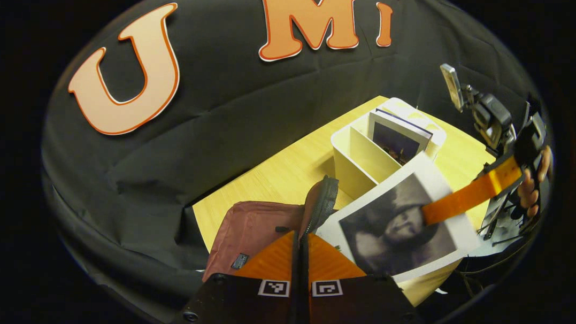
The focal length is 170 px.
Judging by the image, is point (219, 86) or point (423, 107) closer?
point (219, 86)

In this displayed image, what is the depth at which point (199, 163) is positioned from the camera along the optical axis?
45.6 centimetres

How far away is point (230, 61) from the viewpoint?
11.18 inches

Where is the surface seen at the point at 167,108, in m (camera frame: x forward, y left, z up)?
(0.283, 0.260, 0.130)

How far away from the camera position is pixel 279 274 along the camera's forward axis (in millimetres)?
77

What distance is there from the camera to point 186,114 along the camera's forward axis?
0.33 metres

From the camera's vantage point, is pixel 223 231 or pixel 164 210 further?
pixel 164 210

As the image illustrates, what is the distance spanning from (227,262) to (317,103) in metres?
0.60

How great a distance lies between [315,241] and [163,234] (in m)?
0.54

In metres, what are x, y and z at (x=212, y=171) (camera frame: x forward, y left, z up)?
(0.515, 0.244, -0.035)

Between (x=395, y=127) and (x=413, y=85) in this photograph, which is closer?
(x=395, y=127)

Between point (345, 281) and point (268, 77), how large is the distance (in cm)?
44.0

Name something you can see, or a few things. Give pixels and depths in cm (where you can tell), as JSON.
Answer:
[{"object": "bookshelf", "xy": [361, 164]}, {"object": "table", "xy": [285, 175], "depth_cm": 58.3}, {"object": "schoolbag", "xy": [253, 229], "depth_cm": 36.3}]

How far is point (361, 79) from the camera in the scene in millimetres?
593

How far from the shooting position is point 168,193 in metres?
0.46

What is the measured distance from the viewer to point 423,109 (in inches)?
39.85

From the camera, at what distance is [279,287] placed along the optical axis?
0.197 feet

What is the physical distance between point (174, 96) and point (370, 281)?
1.359 feet
